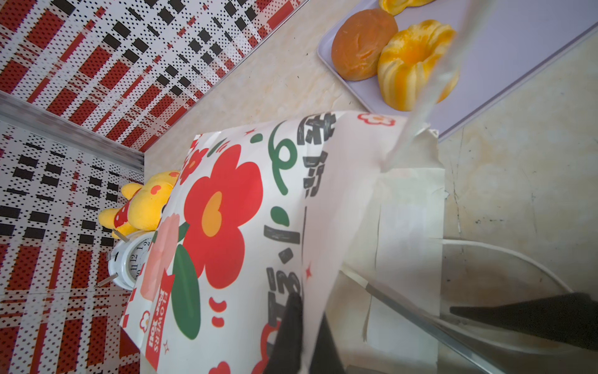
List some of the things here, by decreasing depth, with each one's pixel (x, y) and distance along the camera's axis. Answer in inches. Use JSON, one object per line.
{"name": "yellow plush toy", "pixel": [142, 211], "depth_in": 12.5}
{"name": "white alarm clock", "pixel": [126, 259], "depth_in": 11.5}
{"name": "brown bread bun", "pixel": [357, 46], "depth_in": 11.0}
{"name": "yellow ring-shaped bread", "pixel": [406, 64], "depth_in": 9.4}

